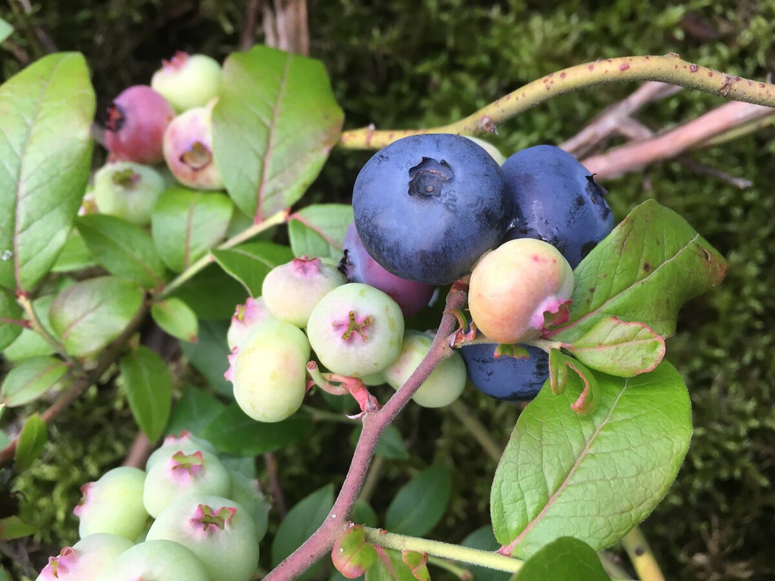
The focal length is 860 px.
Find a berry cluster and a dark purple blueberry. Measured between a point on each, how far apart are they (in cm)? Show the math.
Berry cluster: pixel (406, 265), depth ≈ 8.8 cm
Dark purple blueberry: pixel (430, 206), depth ≈ 8.5 cm
Gap in the image plane ≈ 0.6 cm
Depth gap = 8.8 − 8.5 = 0.3 cm
Straight-line distance = √(gap in the image plane² + depth gap²) = √(0.6² + 0.3²) = 0.7 cm
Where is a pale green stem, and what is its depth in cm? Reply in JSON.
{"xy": [442, 550], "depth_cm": 8.8}
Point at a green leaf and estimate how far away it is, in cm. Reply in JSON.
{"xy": [590, 461], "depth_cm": 8.9}
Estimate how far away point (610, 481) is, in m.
0.09
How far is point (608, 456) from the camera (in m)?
0.09
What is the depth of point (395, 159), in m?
0.09
